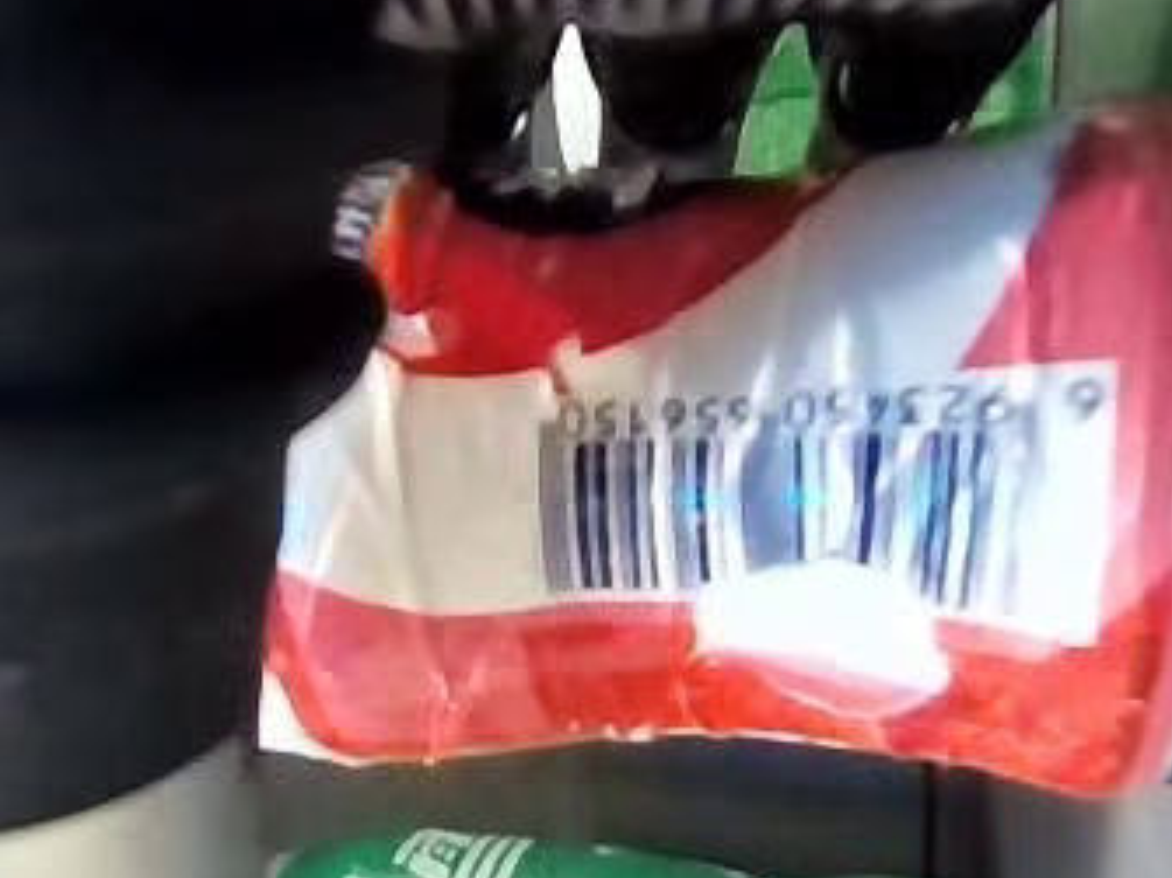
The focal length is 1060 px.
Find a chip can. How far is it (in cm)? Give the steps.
Position in the image: (785, 508)
Edges: (762, 740), (786, 184)
Apparent span = sqrt((786 - 762)**2 + (740 - 184)**2) = 557 px
Actual span ~ 4.9 cm
Depth = focal length * actual span / apparent span = 1060 * 4.9 / 557 = 9.3 cm
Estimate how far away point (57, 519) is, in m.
0.056
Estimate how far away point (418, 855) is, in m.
0.266
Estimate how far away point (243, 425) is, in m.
0.060
